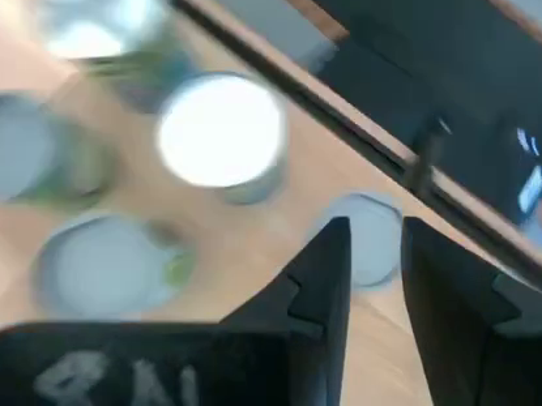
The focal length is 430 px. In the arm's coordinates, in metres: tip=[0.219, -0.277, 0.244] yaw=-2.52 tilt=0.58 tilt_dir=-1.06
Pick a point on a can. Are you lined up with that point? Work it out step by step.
Can: at (362, 256)
Going straight down, the gripper lands at: (319, 256)
Offset right in the image ≈ 0.023 m
Offset up in the image ≈ -0.002 m
Image right, in the arm's axes = (cos(yaw), sin(yaw)) = (cos(-2.52), sin(-2.52)) = (-0.813, -0.582)
Image up, in the arm's axes = (-sin(yaw), cos(yaw)) = (0.582, -0.813)
Move = offset right × image right + offset up × image up = 0.023 × (-0.813, -0.582) + (-0.002) × (0.582, -0.813) = (-0.020, -0.012) m
Goal = tip + move = (0.219, -0.277) + (-0.020, -0.012) = (0.199, -0.289) m
Length of the move = √((-0.020)² + (-0.012)²) = 0.023 m
Lined up (within 0.02 m)? 0.023 ≥ 0.02, so no
